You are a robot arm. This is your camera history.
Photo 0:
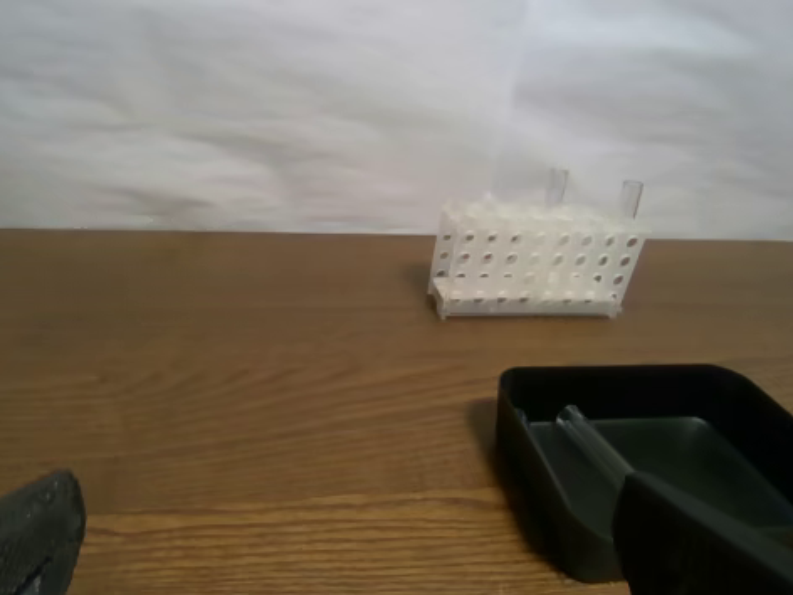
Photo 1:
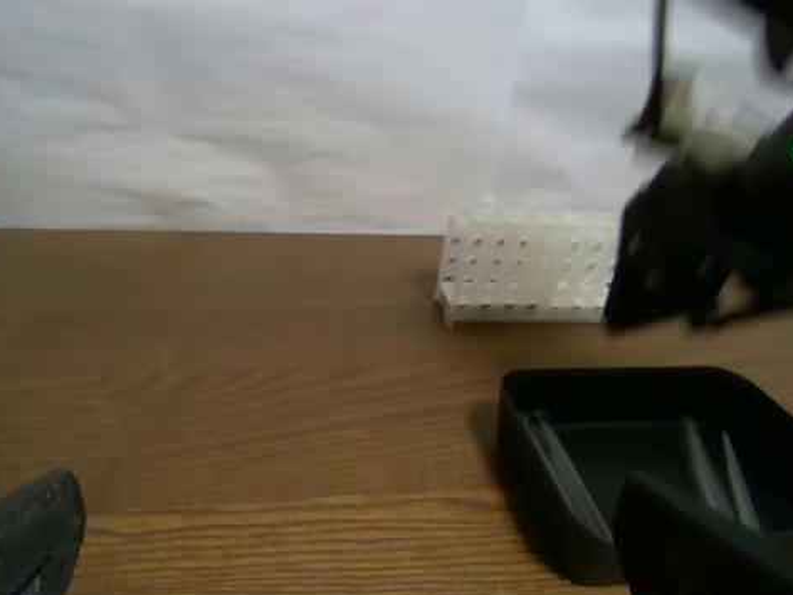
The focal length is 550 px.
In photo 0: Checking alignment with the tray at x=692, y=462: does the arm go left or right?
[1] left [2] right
2

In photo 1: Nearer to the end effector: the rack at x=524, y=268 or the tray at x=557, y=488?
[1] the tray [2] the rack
1

